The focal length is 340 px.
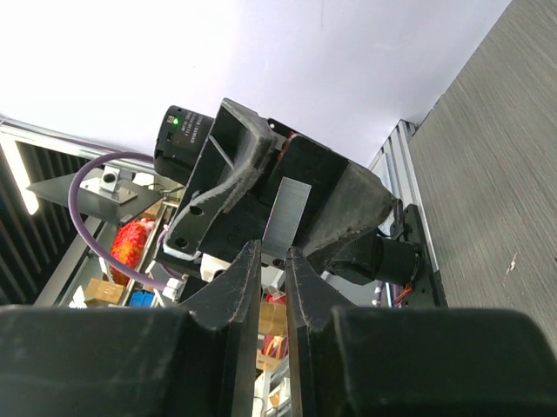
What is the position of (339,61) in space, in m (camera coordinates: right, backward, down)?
(0.105, -0.594, -0.258)

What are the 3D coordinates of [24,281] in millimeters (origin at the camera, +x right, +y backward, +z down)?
(-2825, -3735, 809)

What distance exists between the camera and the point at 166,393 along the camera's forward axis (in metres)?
0.033

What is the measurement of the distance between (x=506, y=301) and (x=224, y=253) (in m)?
0.284

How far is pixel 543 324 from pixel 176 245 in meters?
0.310

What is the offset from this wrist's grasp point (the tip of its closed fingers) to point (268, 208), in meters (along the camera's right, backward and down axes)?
(-0.005, -0.075, -0.018)

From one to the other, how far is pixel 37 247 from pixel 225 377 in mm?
4601

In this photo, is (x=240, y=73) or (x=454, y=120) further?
(x=240, y=73)

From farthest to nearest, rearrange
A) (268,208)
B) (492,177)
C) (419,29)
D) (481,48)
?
(419,29)
(481,48)
(492,177)
(268,208)

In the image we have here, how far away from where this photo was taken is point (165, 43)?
1.990 feet

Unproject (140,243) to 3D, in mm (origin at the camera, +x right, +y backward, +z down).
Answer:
(-1609, -3926, 412)

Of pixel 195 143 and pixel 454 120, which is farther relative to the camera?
pixel 454 120

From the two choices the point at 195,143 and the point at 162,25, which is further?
the point at 162,25

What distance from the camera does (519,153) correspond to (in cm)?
36.3

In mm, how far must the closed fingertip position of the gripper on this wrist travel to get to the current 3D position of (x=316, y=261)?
71

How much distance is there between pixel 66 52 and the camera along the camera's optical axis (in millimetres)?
646

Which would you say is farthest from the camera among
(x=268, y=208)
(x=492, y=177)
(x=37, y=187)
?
(x=37, y=187)

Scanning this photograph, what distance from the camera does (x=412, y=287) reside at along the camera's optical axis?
46.8cm

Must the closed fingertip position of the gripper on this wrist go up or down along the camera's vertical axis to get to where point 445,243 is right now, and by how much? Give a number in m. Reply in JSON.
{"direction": "down", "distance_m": 0.029}

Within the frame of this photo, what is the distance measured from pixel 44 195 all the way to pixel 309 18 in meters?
0.740

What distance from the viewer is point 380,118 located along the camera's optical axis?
26.51 inches

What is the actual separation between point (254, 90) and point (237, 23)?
12.6 cm

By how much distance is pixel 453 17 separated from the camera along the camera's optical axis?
0.516 m

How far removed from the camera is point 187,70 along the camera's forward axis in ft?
2.111

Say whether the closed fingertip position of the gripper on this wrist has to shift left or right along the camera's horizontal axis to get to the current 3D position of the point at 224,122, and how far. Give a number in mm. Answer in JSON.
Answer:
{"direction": "left", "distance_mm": 29}

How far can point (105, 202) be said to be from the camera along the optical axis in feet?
2.573

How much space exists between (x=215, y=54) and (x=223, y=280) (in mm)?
604
